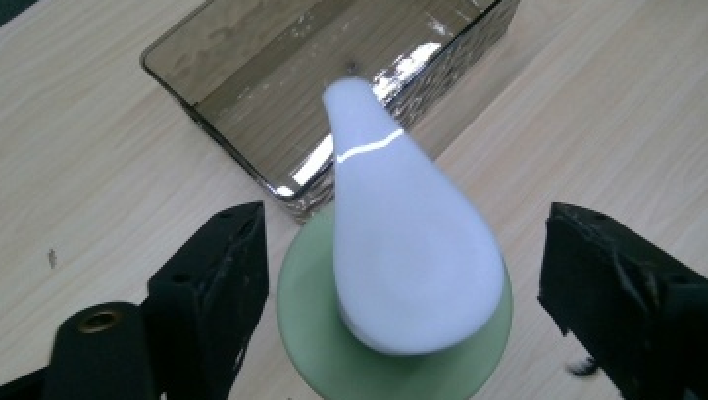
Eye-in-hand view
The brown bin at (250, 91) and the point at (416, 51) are 5.9 inches apart.
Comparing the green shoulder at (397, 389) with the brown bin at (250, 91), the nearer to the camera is the green shoulder.
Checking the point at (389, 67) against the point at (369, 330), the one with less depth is the point at (369, 330).
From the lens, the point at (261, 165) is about 14.0 inches away.
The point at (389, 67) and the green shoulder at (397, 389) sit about 11.8 inches from each other.
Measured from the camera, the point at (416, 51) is 14.9 inches away.
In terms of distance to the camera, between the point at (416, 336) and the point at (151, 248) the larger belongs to the point at (151, 248).
